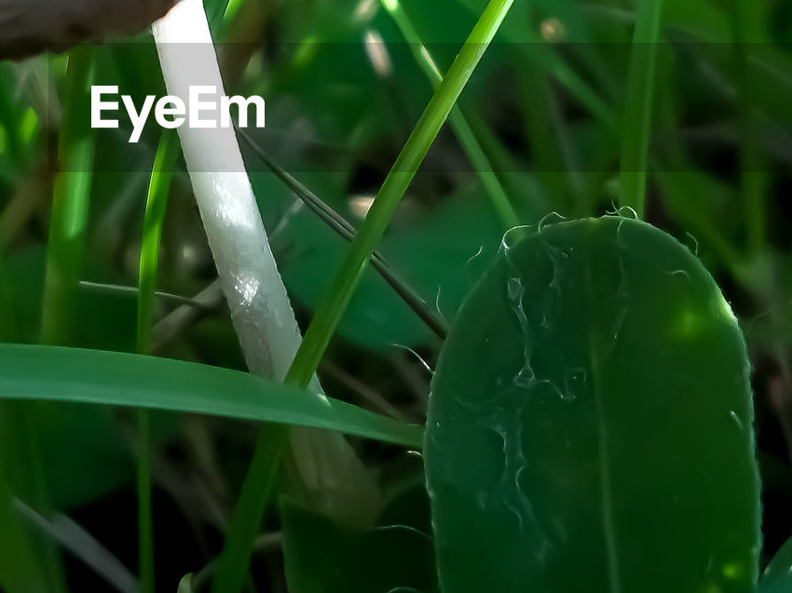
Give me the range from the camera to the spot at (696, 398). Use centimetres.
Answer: 7.3 centimetres
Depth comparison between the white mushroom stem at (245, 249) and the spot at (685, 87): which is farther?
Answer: the spot at (685, 87)
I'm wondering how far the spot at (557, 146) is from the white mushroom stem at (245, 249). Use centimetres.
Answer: 2.8 centimetres
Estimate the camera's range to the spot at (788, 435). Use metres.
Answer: 0.090 metres
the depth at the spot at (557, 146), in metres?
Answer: 0.106 metres
